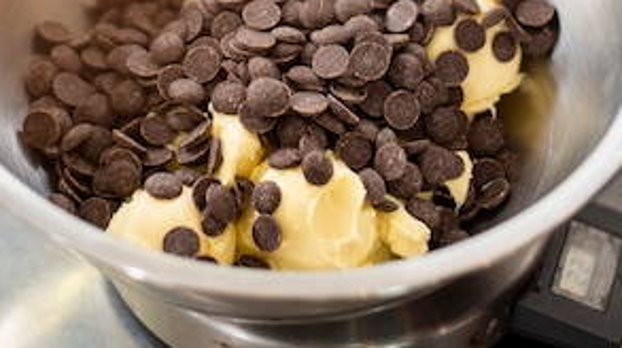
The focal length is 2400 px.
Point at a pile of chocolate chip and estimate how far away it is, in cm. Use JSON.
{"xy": [281, 81], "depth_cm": 80.9}
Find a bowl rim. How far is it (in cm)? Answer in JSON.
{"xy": [221, 276], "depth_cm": 70.6}
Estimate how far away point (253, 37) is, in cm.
82.3
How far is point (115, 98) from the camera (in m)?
0.832
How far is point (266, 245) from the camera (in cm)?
77.6
